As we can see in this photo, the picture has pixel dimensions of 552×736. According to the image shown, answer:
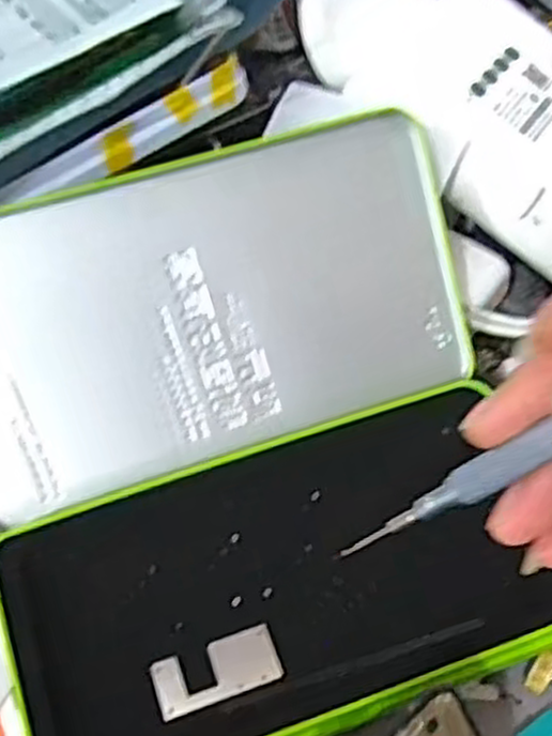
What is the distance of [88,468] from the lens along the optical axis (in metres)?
0.30

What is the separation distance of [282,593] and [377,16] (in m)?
0.25

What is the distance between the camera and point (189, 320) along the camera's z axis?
0.31m

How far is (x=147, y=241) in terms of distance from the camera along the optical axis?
0.989 feet

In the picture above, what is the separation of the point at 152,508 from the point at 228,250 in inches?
3.76

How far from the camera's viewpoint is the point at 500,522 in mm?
197

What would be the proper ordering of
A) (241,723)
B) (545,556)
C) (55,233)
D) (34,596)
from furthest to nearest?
1. (55,233)
2. (34,596)
3. (241,723)
4. (545,556)

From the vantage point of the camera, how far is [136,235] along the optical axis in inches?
11.83

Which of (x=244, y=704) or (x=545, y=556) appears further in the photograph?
(x=244, y=704)

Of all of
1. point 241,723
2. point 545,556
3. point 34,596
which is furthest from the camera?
point 34,596

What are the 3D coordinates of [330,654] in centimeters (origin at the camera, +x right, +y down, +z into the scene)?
(1.7, 9.4, 25.6)

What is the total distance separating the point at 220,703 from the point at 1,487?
112mm

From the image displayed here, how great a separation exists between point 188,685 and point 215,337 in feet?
0.41

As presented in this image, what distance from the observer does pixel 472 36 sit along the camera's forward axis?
14.57 inches

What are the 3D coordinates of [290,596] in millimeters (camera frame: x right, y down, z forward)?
(5, 78, 270)

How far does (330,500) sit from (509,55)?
205 mm

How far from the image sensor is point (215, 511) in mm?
292

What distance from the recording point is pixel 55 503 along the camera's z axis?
11.85 inches

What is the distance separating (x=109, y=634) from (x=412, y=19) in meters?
0.28

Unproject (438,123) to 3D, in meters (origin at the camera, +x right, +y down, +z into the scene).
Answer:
(0.065, -0.093, 0.343)

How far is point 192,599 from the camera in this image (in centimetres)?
27.2

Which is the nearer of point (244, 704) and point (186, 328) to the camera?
point (244, 704)
